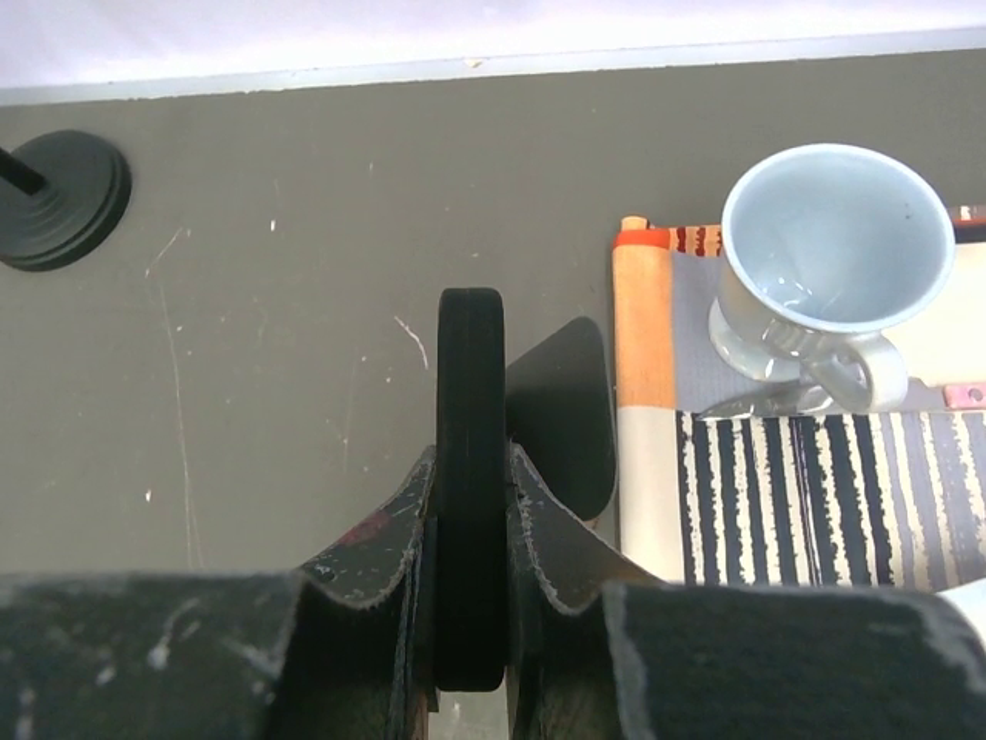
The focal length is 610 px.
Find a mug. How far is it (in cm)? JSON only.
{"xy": [837, 235], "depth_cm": 27.9}
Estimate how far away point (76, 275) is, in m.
0.413
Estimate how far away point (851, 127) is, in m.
0.364
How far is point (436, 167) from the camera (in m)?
0.398
